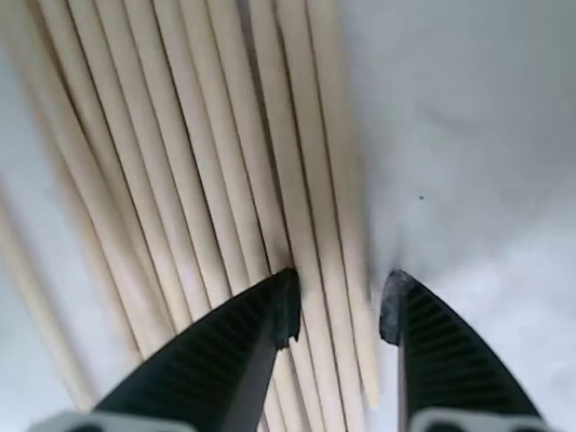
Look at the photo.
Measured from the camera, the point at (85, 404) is 0.181 meters away.
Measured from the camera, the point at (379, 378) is 0.168 meters away.
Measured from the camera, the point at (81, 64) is 0.122 meters away.
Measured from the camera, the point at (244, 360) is 0.098 meters away.
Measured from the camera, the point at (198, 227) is 0.142 meters away.
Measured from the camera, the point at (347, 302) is 0.151 meters away.
